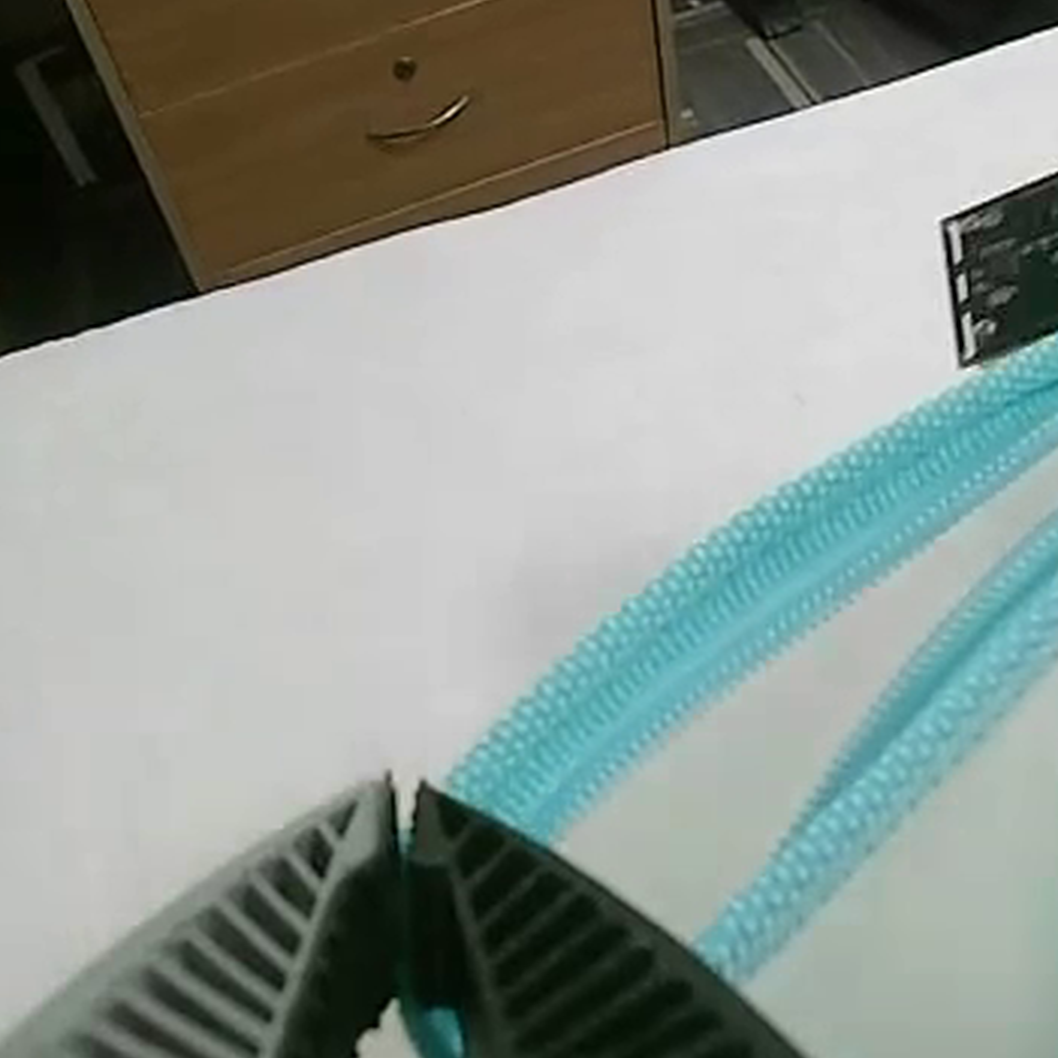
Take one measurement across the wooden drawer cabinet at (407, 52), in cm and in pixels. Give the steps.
True size ~ 67.4 cm
Opposite edges: (94, 52), (658, 52)
Apparent size = 658 - 94 = 564 px
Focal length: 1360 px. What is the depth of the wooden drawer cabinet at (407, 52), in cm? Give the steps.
Distance = focal length * true size / apparent size = 1360 * 67.4 / 564 = 162.5 cm
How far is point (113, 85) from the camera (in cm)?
155.5
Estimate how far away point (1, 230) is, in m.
2.518
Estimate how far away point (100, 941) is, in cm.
44.0
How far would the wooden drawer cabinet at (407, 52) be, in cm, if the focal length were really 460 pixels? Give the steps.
Distance = focal length * true size / apparent size = 460 * 67.4 / 564 = 55.0 cm
